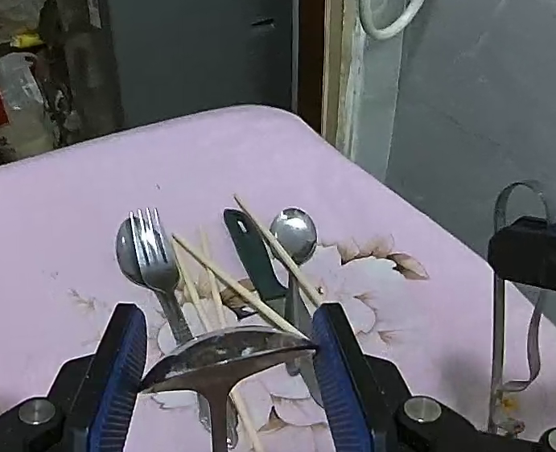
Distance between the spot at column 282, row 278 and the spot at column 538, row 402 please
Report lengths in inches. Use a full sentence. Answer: The 3D distance between the spot at column 282, row 278 and the spot at column 538, row 402 comes to 7.3 inches.
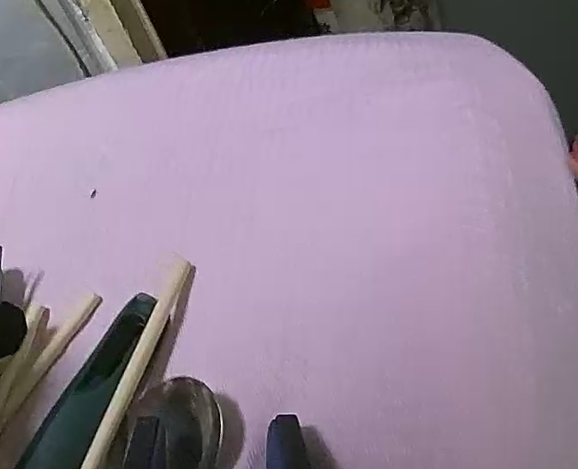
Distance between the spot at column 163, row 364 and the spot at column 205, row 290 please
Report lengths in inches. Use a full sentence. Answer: The 3D distance between the spot at column 163, row 364 and the spot at column 205, row 290 comes to 1.0 inches.
